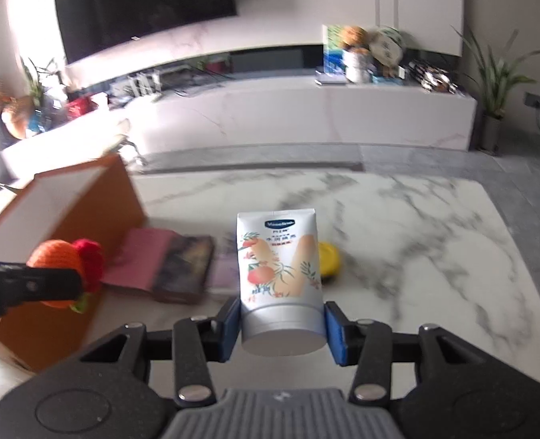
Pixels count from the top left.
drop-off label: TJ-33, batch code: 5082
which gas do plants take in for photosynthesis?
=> Carbon dioxide
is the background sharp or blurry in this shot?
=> Blurry
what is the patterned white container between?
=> It's between the two blue fingertips of the gripper.
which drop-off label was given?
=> The drop-off label is TJ-33.
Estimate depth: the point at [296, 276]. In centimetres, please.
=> Somewhere near 12.9 centimetres.
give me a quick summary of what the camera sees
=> A black gripper with blue fingertips is around a white container with a fruit and leaf print, over a marble-look surface with a box and other items nearby in a room.
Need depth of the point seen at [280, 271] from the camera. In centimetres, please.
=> That's 13.1 centimetres.
